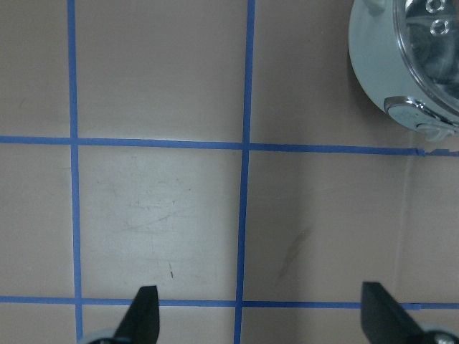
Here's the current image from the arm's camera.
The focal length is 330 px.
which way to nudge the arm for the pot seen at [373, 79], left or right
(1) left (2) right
2
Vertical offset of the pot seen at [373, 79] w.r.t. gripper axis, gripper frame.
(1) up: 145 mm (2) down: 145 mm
1
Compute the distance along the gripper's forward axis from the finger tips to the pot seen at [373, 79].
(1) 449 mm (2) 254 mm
2
